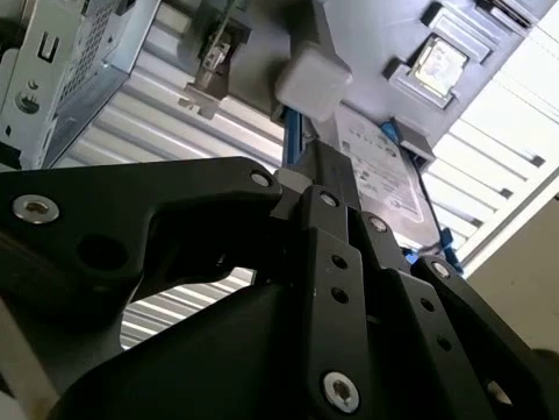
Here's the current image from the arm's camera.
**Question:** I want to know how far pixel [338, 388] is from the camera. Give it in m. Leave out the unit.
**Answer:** 0.065

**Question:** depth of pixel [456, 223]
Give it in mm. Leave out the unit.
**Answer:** 436

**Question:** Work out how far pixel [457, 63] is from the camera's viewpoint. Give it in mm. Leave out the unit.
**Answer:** 329

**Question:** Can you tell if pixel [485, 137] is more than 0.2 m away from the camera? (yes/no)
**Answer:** Yes.

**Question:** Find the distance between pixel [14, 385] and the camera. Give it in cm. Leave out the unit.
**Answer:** 6.9

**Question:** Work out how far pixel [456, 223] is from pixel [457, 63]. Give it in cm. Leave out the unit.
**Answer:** 16.7

